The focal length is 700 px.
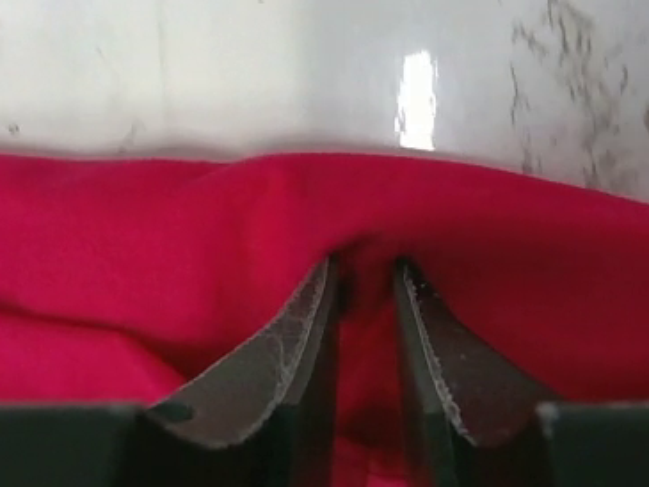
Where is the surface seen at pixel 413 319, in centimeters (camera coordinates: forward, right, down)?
(11.1, 1.4, 1.2)

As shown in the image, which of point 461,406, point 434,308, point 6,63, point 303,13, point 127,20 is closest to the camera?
point 461,406

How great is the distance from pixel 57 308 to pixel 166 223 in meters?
0.046

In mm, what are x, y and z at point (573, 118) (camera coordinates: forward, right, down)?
(126, 47, -24)

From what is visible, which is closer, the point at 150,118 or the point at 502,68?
the point at 502,68

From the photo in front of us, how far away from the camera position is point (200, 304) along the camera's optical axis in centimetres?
16.9

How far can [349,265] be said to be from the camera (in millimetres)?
148

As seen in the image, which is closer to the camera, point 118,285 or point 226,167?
point 226,167

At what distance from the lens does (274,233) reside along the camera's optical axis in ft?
0.504

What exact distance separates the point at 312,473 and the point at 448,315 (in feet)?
0.119

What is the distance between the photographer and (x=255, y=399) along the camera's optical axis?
0.269ft

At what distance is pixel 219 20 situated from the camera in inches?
6.04

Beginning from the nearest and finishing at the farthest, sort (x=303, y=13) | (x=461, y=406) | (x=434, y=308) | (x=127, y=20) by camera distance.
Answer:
(x=461, y=406)
(x=434, y=308)
(x=303, y=13)
(x=127, y=20)

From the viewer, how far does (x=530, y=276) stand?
0.432 feet

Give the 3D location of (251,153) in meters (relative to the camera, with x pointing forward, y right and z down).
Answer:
(0.161, -0.017, -0.021)

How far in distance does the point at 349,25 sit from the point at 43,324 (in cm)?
11.5

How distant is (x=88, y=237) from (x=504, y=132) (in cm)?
10.6

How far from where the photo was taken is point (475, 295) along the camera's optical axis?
0.454 ft

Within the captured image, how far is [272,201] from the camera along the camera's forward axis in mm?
152

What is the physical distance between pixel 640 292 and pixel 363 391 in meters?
0.061

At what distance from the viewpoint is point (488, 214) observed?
13.1cm

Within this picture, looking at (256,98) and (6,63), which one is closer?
(256,98)

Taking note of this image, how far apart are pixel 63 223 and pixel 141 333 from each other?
0.034 metres
